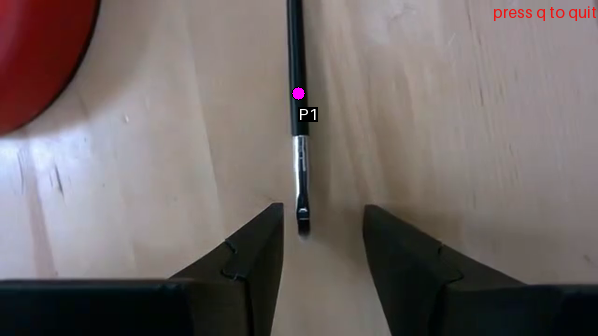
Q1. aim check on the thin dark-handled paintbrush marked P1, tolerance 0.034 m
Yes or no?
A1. no

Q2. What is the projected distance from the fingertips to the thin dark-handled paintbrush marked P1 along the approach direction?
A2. 0.009 m

